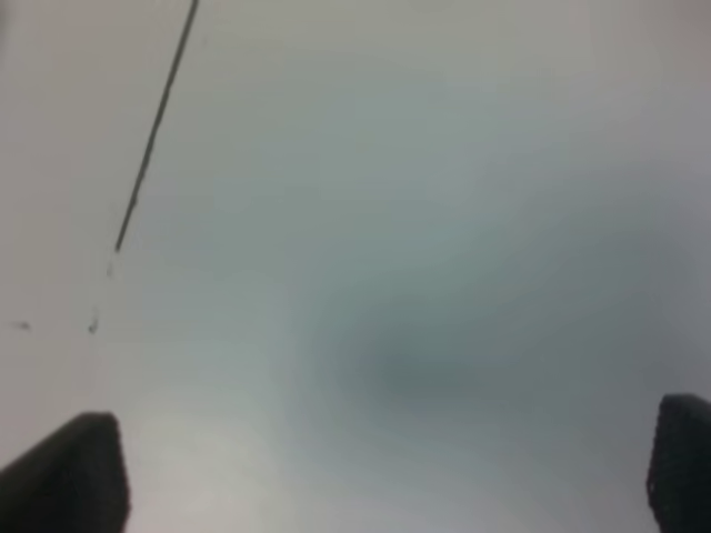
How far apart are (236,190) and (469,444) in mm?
140

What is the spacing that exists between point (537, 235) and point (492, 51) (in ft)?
0.266

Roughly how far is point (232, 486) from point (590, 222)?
0.180 meters

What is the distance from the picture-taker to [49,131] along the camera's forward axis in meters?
0.284

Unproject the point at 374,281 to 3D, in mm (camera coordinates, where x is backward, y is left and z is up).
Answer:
(-278, -7, -6)

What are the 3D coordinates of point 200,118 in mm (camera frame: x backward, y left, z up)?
(-285, 66, 63)

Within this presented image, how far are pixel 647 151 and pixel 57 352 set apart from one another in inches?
10.04

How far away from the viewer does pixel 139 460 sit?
0.882ft

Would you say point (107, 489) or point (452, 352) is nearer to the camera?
point (107, 489)

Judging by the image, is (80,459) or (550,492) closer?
(80,459)

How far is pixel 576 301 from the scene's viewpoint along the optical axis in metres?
0.277

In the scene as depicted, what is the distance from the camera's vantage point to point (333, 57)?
0.289m

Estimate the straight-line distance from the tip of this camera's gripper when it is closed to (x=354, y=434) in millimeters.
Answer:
155

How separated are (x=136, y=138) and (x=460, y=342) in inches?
6.25

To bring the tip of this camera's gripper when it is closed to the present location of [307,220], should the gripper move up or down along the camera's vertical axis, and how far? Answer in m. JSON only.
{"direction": "up", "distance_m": 0.049}

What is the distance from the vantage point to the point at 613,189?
283mm

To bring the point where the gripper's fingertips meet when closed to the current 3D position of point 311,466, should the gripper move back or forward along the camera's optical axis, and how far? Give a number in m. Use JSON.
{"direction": "forward", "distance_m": 0.149}

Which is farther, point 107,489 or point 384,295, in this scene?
point 384,295

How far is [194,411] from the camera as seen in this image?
0.271m

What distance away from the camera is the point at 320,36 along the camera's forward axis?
0.290 m

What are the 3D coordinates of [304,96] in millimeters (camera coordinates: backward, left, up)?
(-287, 22, 73)

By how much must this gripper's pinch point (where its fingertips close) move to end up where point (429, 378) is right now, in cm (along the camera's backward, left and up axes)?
(-15.3, -2.6, -1.5)

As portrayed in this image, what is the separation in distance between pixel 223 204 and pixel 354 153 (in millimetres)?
59

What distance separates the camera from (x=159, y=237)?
280 millimetres

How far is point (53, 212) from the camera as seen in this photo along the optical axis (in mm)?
281
